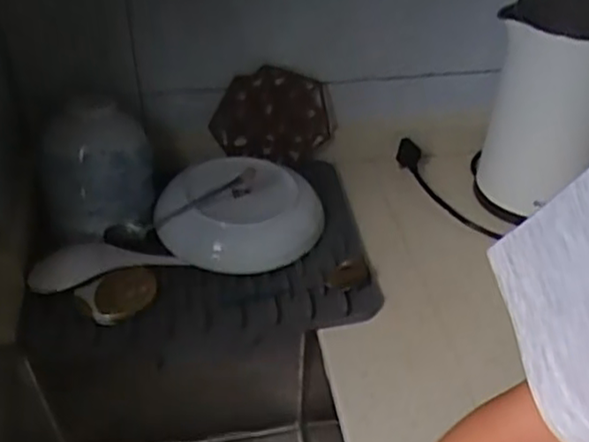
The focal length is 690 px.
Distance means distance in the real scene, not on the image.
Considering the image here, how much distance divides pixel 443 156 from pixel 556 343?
0.588m

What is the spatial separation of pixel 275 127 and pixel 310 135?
46 millimetres

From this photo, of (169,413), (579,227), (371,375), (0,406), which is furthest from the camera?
(169,413)

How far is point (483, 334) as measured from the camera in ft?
2.153

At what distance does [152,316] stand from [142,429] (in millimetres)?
257

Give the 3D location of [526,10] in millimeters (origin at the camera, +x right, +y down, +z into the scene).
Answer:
(238, -216, 707)

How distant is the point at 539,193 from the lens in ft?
2.582

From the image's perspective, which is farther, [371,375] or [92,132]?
[92,132]

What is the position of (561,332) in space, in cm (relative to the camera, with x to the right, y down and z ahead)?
(12.8, 5.4, 33.0)

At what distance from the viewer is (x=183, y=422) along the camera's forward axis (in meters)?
0.863

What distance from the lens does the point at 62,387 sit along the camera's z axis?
0.808 m

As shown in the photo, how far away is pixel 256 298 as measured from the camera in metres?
0.698

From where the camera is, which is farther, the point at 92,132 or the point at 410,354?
the point at 92,132

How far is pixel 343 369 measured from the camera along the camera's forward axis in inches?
25.29

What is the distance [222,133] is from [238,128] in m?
0.020

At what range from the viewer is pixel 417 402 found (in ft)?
2.039

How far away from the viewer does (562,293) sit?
0.333 meters

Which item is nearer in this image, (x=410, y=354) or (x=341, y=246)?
(x=410, y=354)

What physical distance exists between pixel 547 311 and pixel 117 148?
21.61 inches

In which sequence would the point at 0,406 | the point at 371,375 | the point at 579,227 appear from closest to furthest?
1. the point at 579,227
2. the point at 371,375
3. the point at 0,406

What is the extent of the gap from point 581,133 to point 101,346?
54.9cm

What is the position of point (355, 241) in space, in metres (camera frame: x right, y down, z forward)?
(0.069, 0.024, 0.784)

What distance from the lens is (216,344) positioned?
65.9 cm
